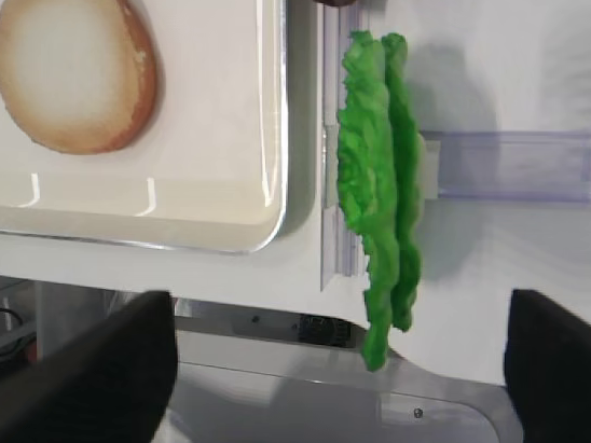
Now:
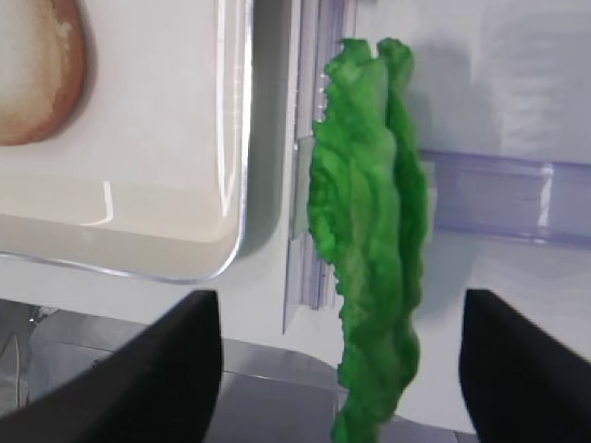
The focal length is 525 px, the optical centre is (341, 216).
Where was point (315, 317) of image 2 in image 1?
[348, 282]
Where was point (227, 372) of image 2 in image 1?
[275, 376]
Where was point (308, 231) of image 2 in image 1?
[339, 205]
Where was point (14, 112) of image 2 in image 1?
[102, 124]
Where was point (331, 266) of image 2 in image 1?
[360, 237]
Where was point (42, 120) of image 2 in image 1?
[124, 129]
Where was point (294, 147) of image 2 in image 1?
[323, 135]
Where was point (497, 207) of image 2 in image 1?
[497, 176]
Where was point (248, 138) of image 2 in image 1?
[286, 129]
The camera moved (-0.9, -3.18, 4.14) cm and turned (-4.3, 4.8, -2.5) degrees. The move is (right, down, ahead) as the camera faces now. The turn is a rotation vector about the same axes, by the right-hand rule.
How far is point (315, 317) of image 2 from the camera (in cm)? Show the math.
In image 1: (348, 282)
Lens distortion: small
Corrected for the turn = (348, 282) rotated by (4.3, -4.8, 2.5) degrees = (302, 242)
Shift in y = 242 - 317 = -75 px
Pixels from centre = 242 - 216 = 26 px
Depth = (focal length × move down - pixels from centre × move ahead) / shift = (525 × (-3.18) - 26 × 4.14) / (-75) = (-1669.5 - 107.64) / (-75) = -1777.14 / (-75) = 23.7 cm
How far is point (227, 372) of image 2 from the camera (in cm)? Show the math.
In image 1: (275, 376)
Lens distortion: small
Corrected for the turn = (275, 376) rotated by (4.3, -4.8, 2.5) degrees = (225, 332)
Shift in y = 332 - 372 = -40 px
Pixels from centre = 332 - 216 = 116 px
Depth = (focal length × move down - pixels from centre × move ahead) / shift = (525 × (-3.18) - 116 × 4.14) / (-40) = (-1669.5 - 480.24) / (-40) = -2149.74 / (-40) = 53.7 cm
